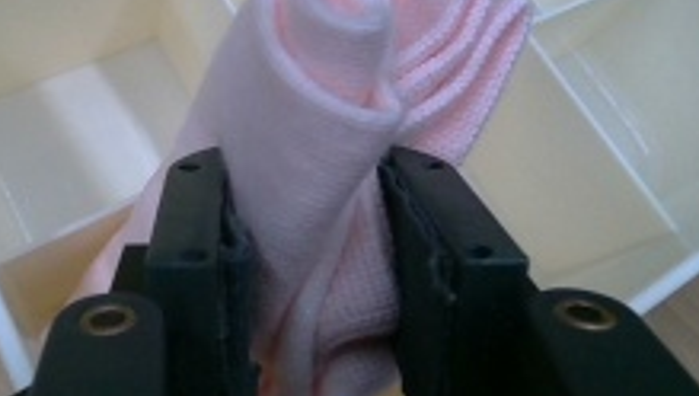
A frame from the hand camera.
Please report the distance between the lens and the spot at x=486, y=381. 7.8 cm
If you measured straight from the spot at x=438, y=1 to the rolled pink cloth at pixel x=339, y=113 with a ruler, what would you get? 2.7 cm
The spot at x=486, y=381 to the spot at x=253, y=260, how far? 3.0 cm
Is the spot at x=636, y=228 nearer to the camera than the spot at x=368, y=234, or the other way round? the spot at x=368, y=234
What's the range from the camera to the spot at x=438, y=1? 9.7 cm
Give me the depth of the rolled pink cloth at pixel x=339, y=113. 8.1 cm
